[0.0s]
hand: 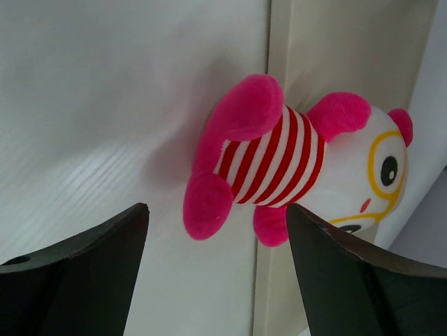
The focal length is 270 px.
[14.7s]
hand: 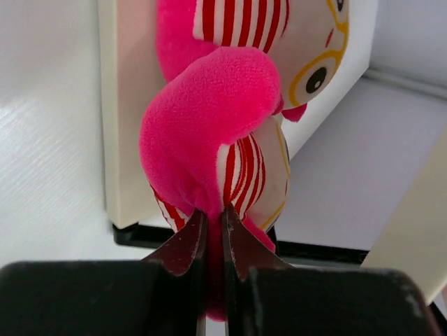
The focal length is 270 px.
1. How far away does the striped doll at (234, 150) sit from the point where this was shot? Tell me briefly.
Depth: 123 mm.
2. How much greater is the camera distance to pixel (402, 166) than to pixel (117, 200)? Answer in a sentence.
My estimate is 273 mm.
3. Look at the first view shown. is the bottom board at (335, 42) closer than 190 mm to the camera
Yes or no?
no
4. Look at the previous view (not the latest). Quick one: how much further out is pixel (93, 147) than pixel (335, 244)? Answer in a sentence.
I'd say 90 mm.
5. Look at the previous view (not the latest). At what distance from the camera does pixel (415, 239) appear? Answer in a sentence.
It's about 593 mm away.
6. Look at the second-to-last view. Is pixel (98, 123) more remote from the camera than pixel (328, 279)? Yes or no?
yes
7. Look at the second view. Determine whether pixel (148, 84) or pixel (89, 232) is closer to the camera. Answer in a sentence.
That would be pixel (148, 84).
